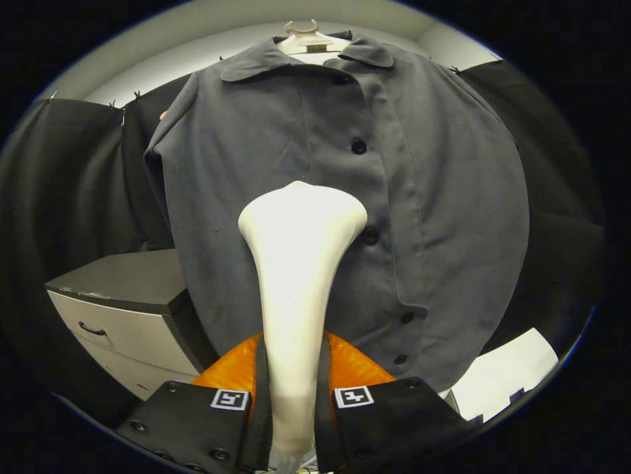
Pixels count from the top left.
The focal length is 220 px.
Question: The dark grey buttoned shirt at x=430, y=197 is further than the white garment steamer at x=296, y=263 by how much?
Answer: around 0.062 meters

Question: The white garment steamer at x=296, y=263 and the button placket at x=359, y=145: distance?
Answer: around 0.139 meters

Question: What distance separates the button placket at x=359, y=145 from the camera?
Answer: around 0.182 meters

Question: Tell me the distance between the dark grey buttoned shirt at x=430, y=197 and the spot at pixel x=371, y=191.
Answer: around 0.063 meters

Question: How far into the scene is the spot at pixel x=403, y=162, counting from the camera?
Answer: around 0.183 meters

